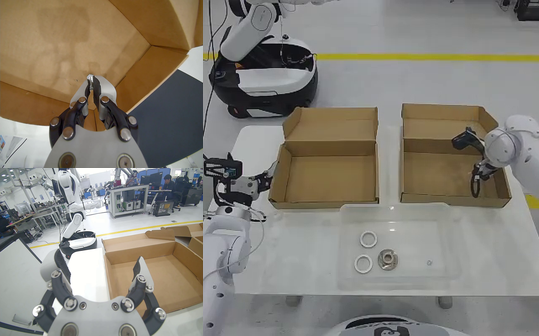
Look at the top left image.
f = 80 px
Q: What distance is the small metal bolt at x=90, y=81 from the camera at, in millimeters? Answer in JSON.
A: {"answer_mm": 130}
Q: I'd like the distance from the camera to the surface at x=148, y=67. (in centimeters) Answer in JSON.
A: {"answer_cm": 12.5}
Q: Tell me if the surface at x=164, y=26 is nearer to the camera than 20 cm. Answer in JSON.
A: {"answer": true}
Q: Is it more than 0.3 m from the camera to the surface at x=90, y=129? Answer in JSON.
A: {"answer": false}
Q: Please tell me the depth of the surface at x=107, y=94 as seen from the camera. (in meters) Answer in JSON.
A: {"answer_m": 0.097}
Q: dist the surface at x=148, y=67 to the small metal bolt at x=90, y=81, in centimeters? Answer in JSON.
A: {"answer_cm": 10.3}
